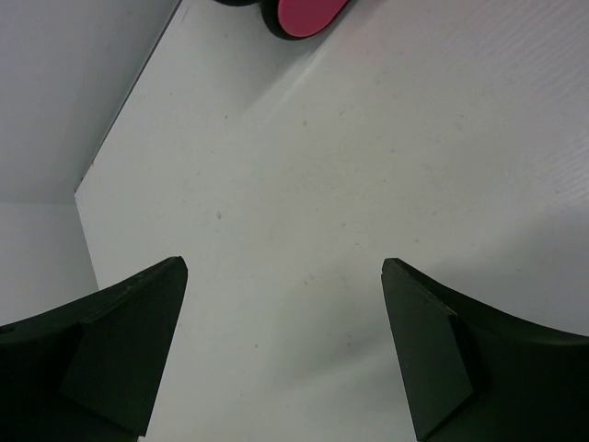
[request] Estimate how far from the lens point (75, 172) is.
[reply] The depth is 64 cm.
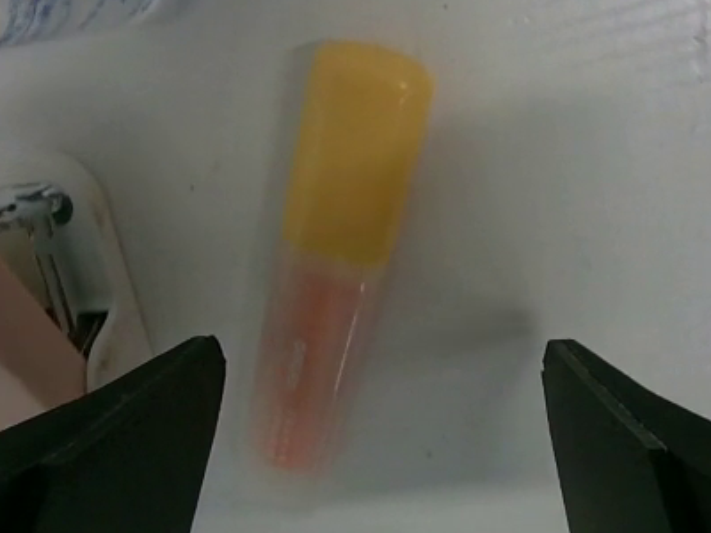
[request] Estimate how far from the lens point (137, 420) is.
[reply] The depth is 11 cm.
